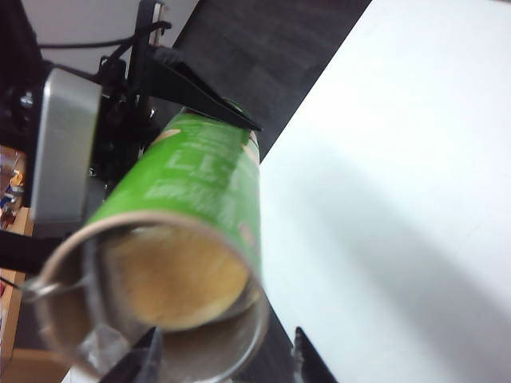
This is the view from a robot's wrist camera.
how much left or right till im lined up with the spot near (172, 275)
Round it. It comes to 2 centimetres to the left.
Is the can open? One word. Yes
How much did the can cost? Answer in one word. Unknown
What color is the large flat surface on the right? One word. White
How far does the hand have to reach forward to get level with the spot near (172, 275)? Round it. 3 centimetres.
